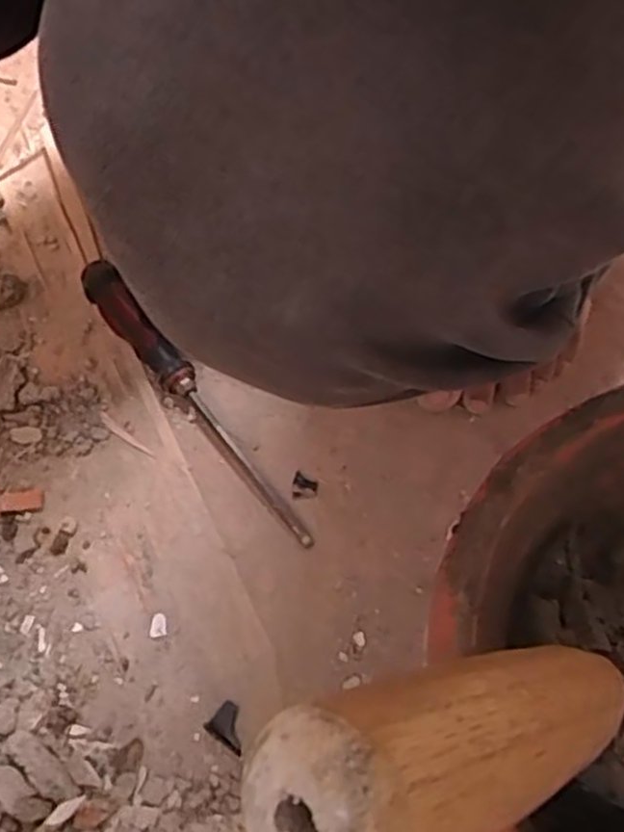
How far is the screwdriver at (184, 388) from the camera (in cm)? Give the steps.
Opposite edges: (87, 266), (310, 547)
Actual size parallel to the image plane ≈ 21.6 cm
Size in pixels = √((310 - 87)² + (547 - 266)²) = 359 px
Focal length ≈ 740 px
Distance from the camera = focal length · actual size / size in pixels = 740 · 21.6 / 359 = 44.5 cm
